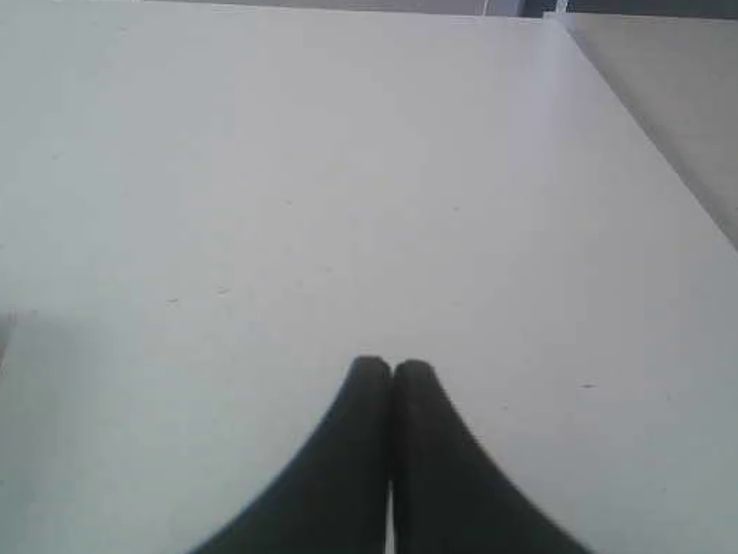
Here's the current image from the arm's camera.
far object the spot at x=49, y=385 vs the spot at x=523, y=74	the spot at x=523, y=74
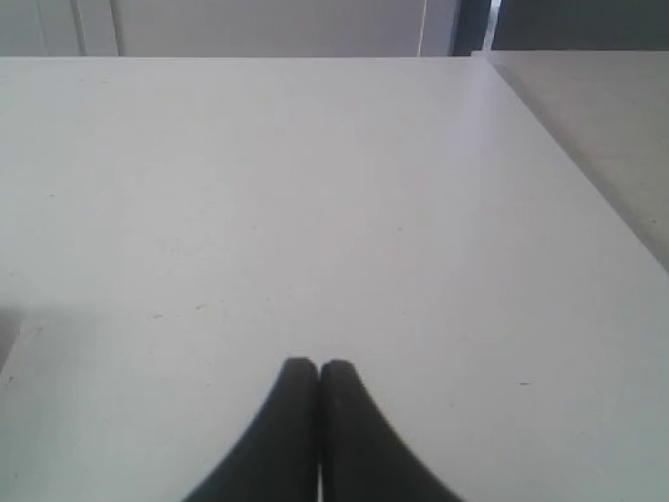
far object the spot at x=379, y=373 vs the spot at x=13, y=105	the spot at x=13, y=105
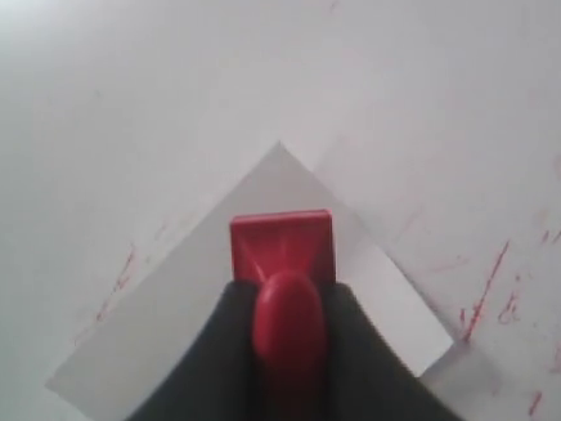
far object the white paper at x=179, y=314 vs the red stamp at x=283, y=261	the white paper
